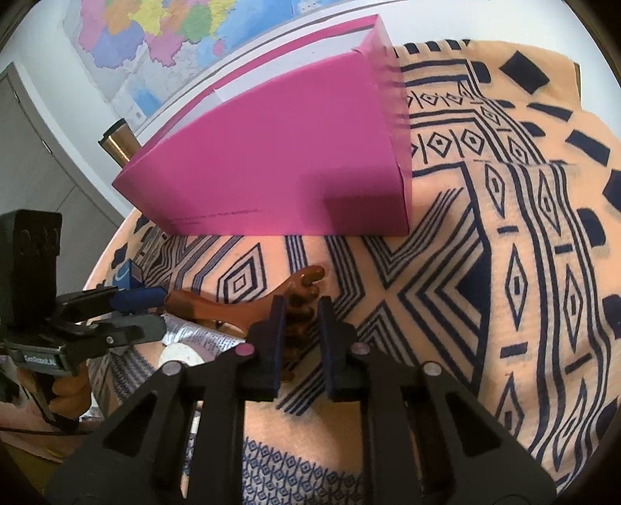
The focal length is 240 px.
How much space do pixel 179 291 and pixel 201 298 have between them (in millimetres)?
26

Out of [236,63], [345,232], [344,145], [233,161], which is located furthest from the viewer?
[236,63]

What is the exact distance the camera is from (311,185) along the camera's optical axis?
0.12 metres

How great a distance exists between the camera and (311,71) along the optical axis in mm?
70

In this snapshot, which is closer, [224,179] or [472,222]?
[472,222]

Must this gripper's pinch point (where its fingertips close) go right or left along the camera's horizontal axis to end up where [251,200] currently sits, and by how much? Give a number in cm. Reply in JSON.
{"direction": "left", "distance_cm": 3.4}

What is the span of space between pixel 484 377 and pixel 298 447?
92mm

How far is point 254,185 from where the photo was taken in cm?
13.9

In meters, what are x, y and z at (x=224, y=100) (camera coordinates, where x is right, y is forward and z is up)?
(-0.131, 0.342, 0.248)

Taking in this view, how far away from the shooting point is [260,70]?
280 mm

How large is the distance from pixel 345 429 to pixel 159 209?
251 millimetres

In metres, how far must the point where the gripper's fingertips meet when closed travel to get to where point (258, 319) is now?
0.03

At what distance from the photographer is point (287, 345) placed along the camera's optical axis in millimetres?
118

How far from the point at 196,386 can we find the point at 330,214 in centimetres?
11.4

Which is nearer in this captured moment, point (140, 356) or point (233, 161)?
point (233, 161)

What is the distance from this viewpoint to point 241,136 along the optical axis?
0.11 m

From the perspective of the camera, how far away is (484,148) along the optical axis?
141 millimetres

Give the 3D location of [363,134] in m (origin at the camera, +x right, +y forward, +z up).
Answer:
(0.025, 0.088, 0.045)

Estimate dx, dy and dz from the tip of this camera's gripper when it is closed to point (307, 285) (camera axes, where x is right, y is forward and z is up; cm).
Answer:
(0.3, 0.4, 1.4)

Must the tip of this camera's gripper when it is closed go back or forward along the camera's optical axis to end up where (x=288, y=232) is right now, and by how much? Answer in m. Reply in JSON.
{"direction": "forward", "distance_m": 0.048}

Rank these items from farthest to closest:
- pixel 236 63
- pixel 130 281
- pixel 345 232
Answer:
pixel 236 63, pixel 130 281, pixel 345 232

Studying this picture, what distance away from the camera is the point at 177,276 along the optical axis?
215 millimetres

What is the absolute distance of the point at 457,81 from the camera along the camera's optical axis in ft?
0.66

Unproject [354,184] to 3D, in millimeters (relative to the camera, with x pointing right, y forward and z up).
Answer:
(26, 115, 30)

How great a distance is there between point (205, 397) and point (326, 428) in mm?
66

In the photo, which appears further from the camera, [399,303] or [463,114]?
[463,114]
